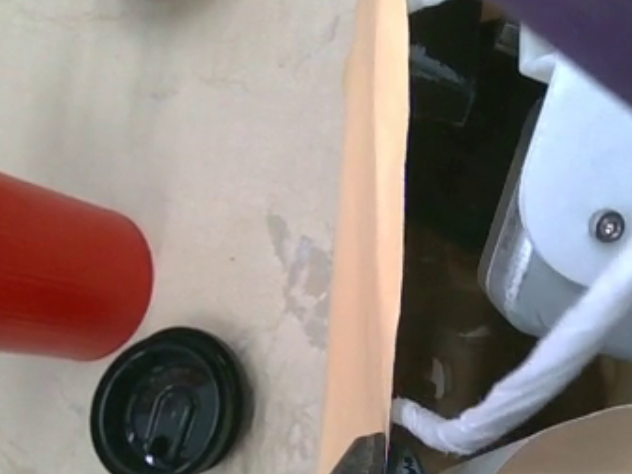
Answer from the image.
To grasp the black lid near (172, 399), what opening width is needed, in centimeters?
approx. 9.7 cm

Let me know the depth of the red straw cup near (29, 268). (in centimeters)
approx. 39.5 cm

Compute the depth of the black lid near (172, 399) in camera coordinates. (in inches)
approx. 17.2 in

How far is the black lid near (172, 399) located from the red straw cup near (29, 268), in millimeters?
approx. 107 mm

